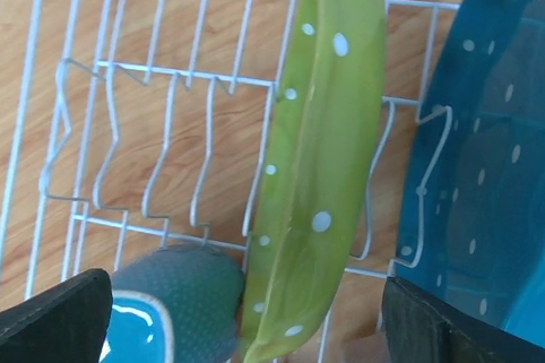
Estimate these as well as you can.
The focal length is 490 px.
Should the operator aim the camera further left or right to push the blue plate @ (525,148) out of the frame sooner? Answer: left
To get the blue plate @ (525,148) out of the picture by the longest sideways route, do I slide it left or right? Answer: left
